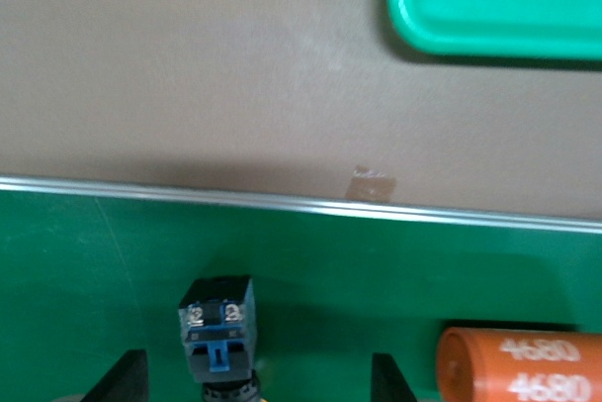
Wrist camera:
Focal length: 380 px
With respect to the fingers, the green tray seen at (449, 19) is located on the right.
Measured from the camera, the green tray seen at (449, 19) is twenty-two centimetres away.
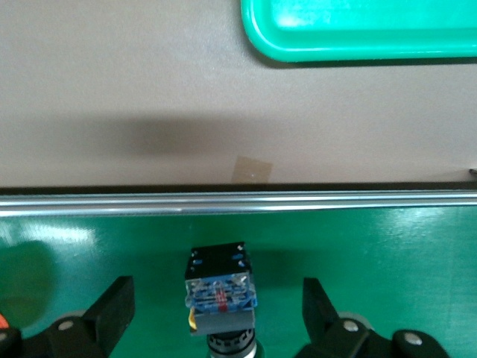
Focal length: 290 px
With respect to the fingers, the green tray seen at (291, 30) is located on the right.
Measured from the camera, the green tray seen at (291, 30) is twenty centimetres away.
